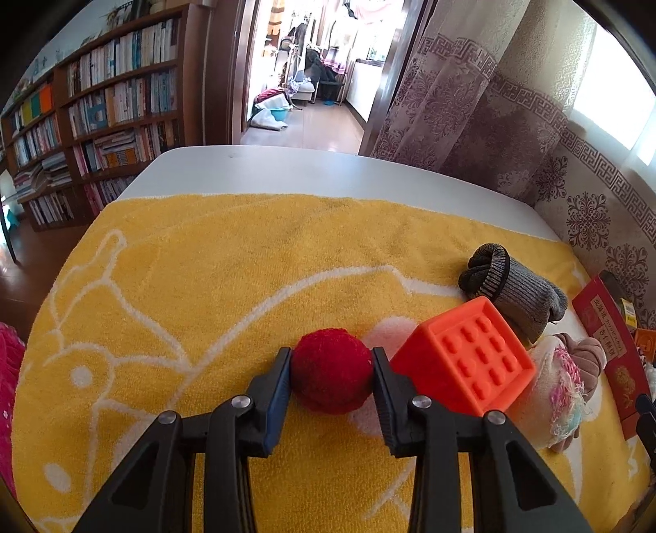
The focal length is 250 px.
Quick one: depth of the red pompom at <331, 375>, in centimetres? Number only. 9.5
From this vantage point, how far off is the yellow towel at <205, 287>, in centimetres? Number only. 14.8
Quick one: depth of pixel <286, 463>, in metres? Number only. 0.095
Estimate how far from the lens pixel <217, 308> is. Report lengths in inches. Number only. 5.6
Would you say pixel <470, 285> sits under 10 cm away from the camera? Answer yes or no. No
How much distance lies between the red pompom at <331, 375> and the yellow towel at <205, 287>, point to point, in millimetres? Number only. 103
